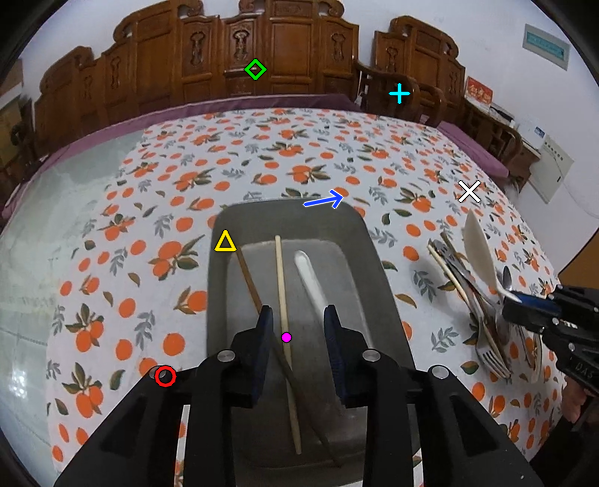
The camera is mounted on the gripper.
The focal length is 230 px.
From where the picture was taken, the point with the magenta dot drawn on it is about 17 cm away.
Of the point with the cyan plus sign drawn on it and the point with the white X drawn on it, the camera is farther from the point with the cyan plus sign drawn on it.
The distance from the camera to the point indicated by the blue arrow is 29 cm.
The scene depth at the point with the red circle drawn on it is 6 cm.
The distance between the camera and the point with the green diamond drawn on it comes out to 84 cm.
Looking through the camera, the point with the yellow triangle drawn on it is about 19 cm away.
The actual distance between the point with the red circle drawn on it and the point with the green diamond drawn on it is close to 123 cm.
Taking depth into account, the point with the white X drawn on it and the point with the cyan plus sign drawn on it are 53 cm apart.
